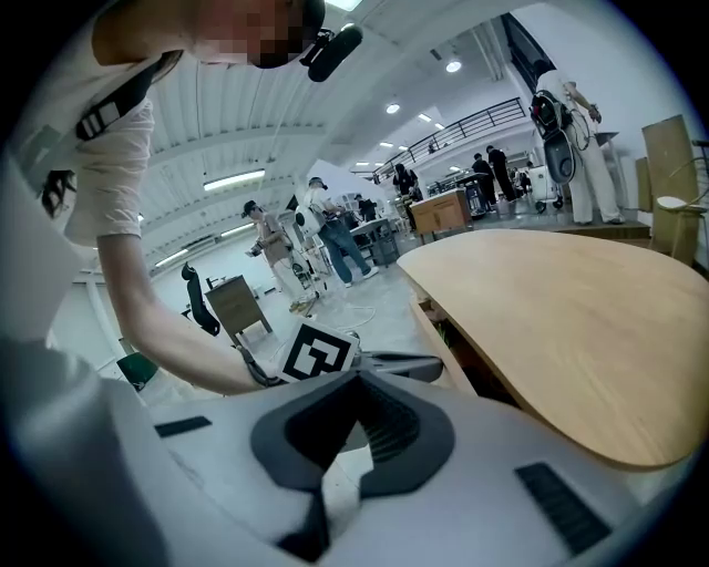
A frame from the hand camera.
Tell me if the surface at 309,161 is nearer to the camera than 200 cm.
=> no
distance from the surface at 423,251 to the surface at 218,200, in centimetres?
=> around 452.5 cm
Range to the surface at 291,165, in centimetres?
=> around 335.8 cm
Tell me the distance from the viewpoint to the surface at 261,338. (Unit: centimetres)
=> around 183.0 cm
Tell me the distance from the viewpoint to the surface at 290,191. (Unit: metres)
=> around 4.532 m
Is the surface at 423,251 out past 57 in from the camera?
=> no
